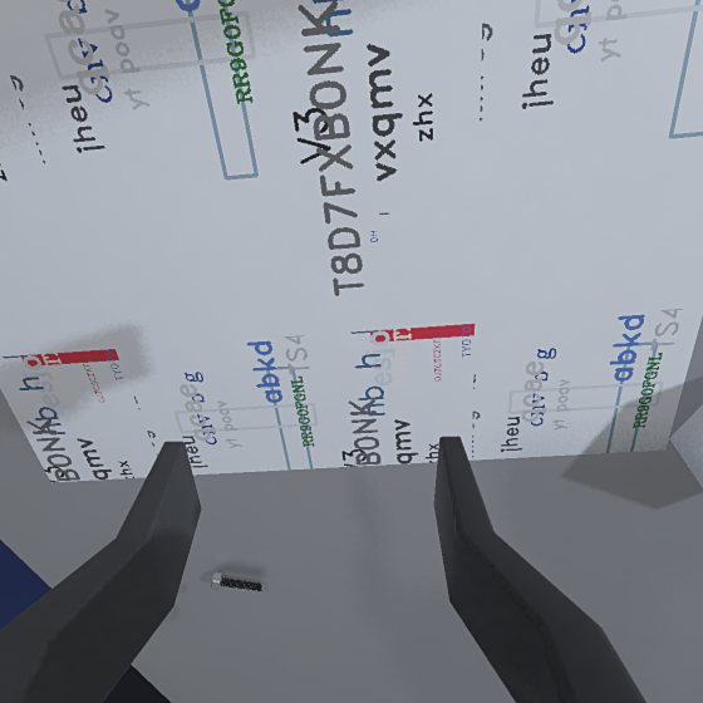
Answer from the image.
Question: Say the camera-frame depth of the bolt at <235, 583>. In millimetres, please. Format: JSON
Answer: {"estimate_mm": 314}

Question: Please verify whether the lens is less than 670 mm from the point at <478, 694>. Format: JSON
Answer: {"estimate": true}

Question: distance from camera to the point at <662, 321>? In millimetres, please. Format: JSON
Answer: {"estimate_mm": 223}

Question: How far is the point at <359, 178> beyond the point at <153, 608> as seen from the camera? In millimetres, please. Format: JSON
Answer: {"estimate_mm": 91}

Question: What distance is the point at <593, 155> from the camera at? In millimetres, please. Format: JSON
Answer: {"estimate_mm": 189}

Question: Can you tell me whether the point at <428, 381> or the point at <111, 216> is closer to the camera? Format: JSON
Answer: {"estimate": "point at <111, 216>"}

